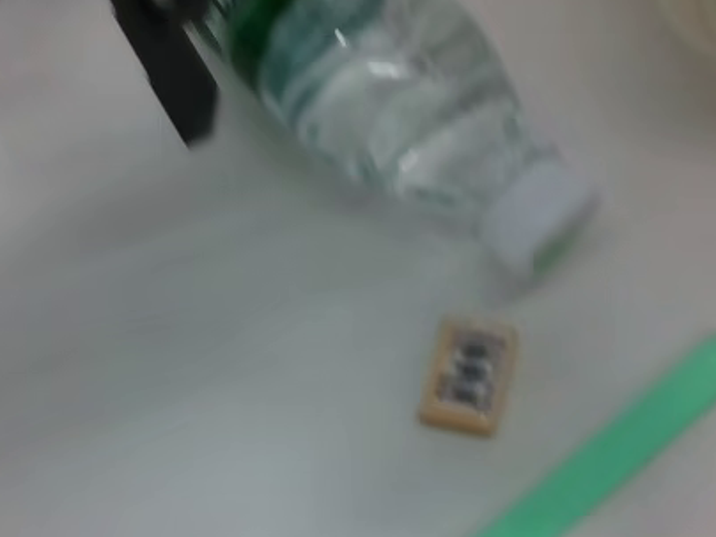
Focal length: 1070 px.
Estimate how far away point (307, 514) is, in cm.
30.9
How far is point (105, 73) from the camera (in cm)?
36.5
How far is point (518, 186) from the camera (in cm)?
28.8
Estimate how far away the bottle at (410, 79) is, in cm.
29.5
